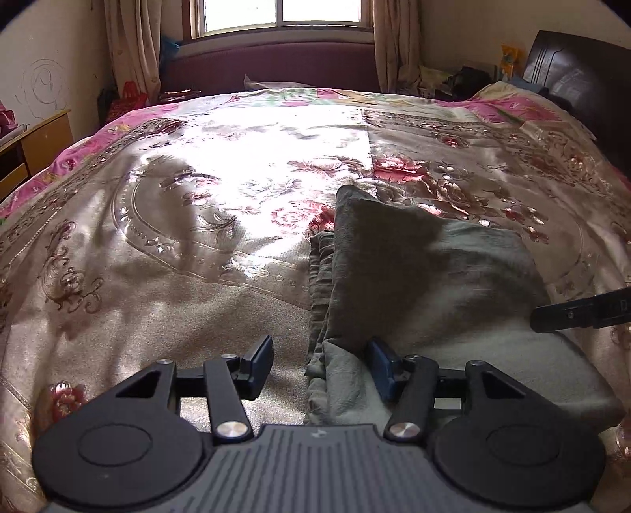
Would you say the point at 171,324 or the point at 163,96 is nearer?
the point at 171,324

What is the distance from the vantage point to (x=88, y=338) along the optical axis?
17.8 cm

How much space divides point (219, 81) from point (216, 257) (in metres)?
2.127

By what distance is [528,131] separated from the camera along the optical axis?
0.671 meters

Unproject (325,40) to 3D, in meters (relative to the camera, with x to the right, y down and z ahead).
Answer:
(0.060, -1.735, 1.679)

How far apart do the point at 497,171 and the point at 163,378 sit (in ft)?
2.059

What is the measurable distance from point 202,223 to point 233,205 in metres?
0.044

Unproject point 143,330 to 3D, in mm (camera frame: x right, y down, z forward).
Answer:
(-129, 42, 188)

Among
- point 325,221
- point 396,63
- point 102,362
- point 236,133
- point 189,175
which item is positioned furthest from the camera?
point 396,63

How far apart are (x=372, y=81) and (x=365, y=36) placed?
1.305 feet

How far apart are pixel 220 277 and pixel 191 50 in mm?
2389

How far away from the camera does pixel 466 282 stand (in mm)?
188

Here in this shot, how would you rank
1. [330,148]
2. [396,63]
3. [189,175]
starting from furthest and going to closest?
[396,63]
[330,148]
[189,175]

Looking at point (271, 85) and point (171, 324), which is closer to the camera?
point (171, 324)

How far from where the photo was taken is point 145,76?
60.08 inches

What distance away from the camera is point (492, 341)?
0.166 meters

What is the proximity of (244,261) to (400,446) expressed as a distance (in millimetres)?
204

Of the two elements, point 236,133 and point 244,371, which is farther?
point 236,133

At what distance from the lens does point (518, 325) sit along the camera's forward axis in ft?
0.565

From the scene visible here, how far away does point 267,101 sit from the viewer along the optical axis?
920mm

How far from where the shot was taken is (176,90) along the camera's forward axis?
171.3 centimetres

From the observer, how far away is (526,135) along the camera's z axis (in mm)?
660

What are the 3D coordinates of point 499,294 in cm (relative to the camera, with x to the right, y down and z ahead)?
(13.0, 1.4, 18.2)
